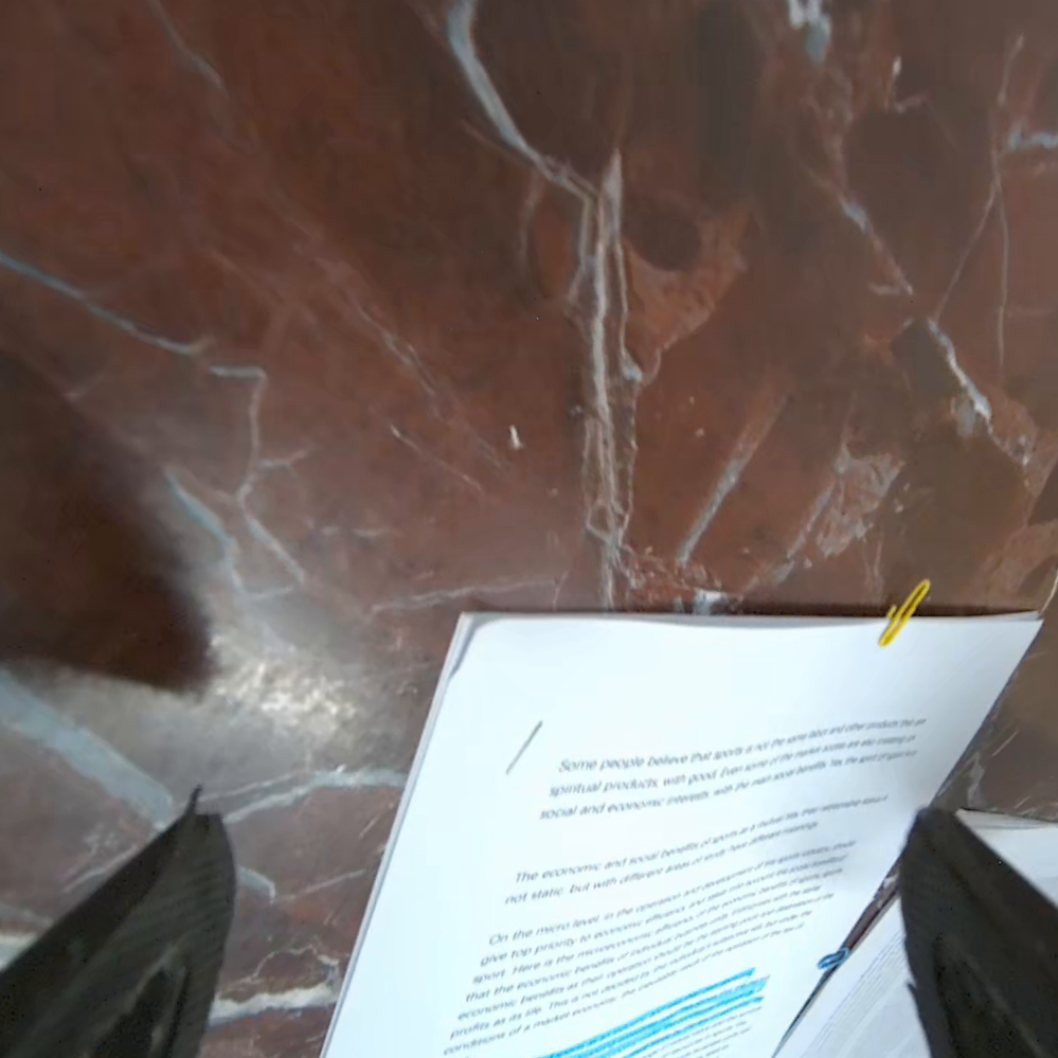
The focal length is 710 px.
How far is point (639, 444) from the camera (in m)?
0.126
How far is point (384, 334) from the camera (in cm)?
9.7
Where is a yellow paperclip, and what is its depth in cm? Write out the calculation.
Location: (904, 611)
Endpoints: (879, 642), (927, 579)
Size in the image = sqrt((927 - 879)^2 + (642 - 579)^2) = 79 px
True size ≈ 2.1 cm
Depth = focal length * true size / size in the image = 710 * 2.1 / 79 = 18.9 cm
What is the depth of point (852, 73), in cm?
11.4
